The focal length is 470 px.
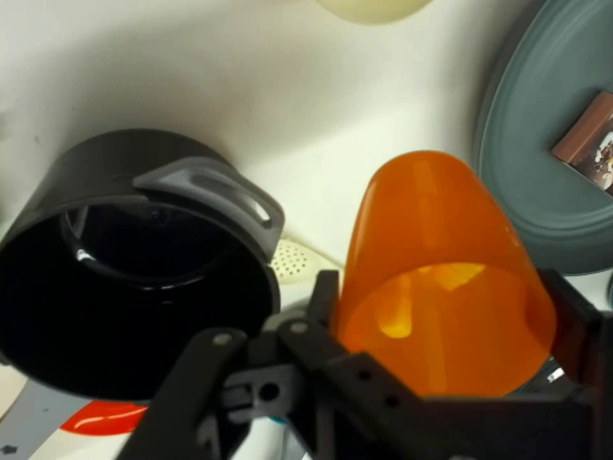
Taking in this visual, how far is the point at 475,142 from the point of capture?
0.268 meters

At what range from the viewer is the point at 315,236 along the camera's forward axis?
0.306 m

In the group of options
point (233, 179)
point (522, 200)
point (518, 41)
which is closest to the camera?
point (233, 179)

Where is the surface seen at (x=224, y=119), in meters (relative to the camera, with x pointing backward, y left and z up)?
(-0.252, 0.043, 0.059)

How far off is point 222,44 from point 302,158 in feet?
0.247

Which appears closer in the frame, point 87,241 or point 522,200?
point 87,241

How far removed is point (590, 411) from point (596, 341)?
0.031 meters

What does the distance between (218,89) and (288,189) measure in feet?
0.232

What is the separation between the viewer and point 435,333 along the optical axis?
0.573ft

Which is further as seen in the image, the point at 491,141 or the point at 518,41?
the point at 491,141

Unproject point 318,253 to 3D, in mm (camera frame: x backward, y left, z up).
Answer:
(-314, -8, -16)

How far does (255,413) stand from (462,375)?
8.2cm

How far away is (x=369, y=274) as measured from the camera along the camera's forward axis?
5.70 inches

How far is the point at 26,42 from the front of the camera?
215 millimetres

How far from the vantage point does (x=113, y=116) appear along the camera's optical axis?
0.786 ft

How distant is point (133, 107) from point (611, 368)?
227 millimetres

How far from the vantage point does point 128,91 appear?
0.234 meters

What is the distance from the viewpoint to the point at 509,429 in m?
0.084

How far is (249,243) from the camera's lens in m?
0.188

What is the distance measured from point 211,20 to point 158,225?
0.112 m

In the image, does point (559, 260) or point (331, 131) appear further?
point (559, 260)

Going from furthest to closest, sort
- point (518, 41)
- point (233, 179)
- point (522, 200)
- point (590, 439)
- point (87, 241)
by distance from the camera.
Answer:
1. point (522, 200)
2. point (87, 241)
3. point (518, 41)
4. point (233, 179)
5. point (590, 439)

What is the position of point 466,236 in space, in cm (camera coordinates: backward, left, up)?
(-14.3, -5.0, -0.2)
